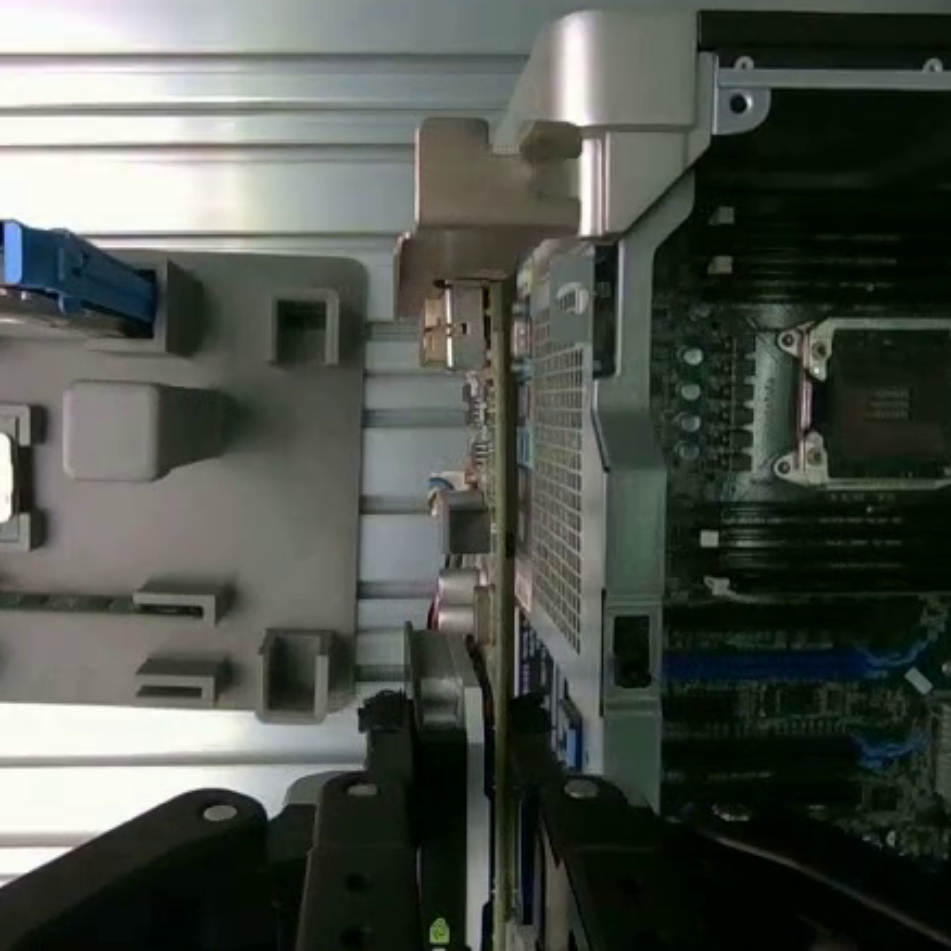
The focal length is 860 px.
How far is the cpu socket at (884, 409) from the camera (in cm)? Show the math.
Physical size ≈ 7.4 cm
Endpoints: (884, 320), (884, 487)
Size in pixels = 487 - 320 = 167 px
Depth = focal length × physical size / size in pixels = 860 × 7.4 / 167 = 38.1 cm
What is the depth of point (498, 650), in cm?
14.9
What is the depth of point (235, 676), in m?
0.39
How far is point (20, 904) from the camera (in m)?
0.08
